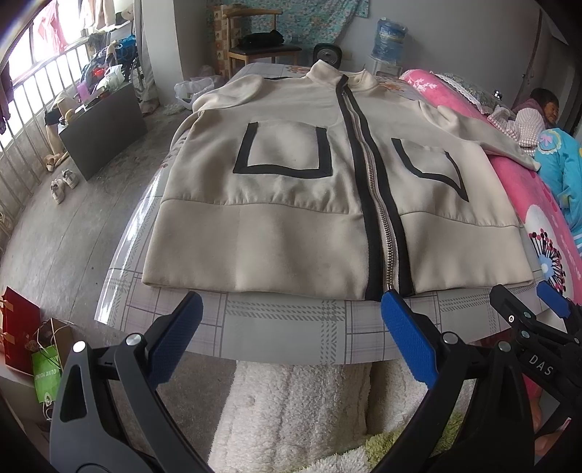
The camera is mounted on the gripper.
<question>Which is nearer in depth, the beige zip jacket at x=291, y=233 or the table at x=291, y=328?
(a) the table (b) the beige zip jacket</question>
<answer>(a)</answer>
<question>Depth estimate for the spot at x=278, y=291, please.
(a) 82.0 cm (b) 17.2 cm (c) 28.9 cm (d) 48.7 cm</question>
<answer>(b)</answer>
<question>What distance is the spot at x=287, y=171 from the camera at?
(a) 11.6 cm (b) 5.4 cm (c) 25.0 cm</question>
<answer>(c)</answer>
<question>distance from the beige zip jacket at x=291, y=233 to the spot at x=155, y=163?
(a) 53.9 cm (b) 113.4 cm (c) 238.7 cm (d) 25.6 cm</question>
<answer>(b)</answer>
